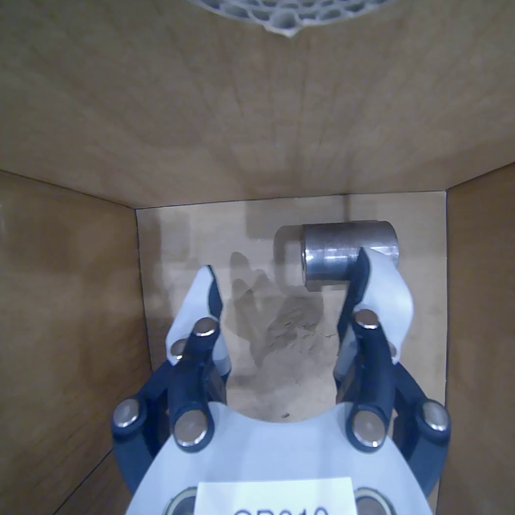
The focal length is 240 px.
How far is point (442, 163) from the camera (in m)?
0.11
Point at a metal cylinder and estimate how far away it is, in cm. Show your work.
Location: (329, 248)
Endpoints: (301, 255), (398, 249)
Apparent size = sqrt((398 - 301)^2 + (255 - 249)^2) = 97 px
Real size ≈ 5.4 cm
Depth = focal length * real size / apparent size = 240 * 5.4 / 97 = 13.4 cm
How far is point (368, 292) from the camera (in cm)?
9.1
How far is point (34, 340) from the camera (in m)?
0.09
